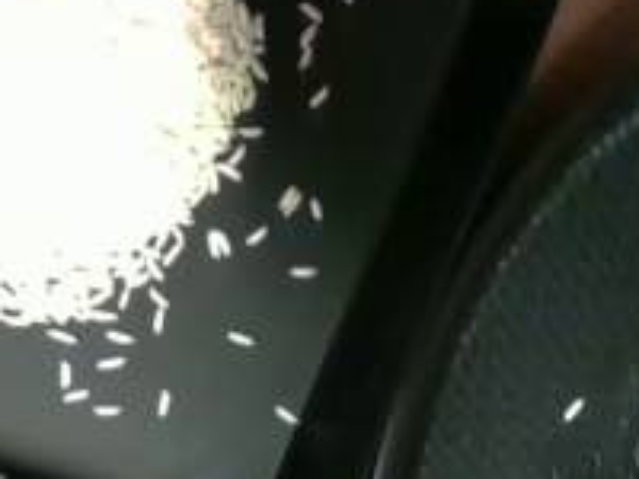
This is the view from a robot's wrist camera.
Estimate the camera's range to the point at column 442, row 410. 26.3 cm
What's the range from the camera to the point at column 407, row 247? 25.4 cm
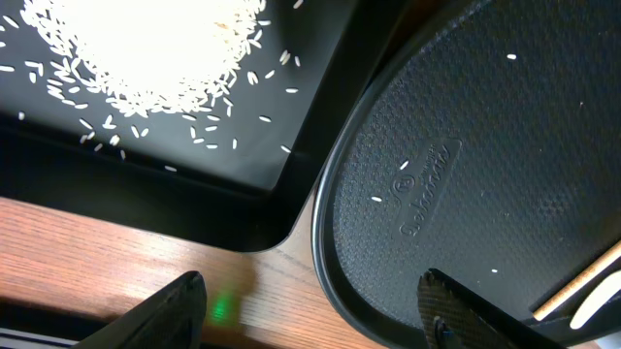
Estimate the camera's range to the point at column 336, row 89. 16.6 cm
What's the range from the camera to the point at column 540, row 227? 24.4 cm
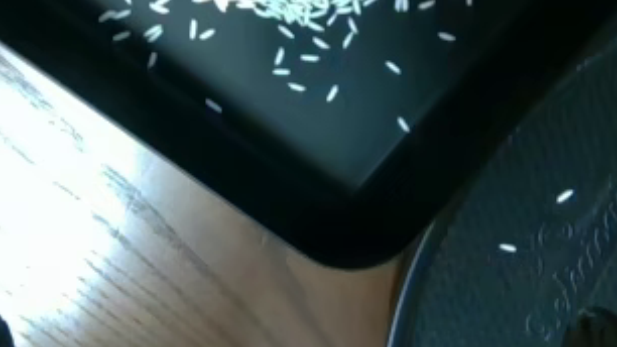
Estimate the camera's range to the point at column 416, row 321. 27.4 cm
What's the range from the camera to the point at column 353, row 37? 23.4 cm
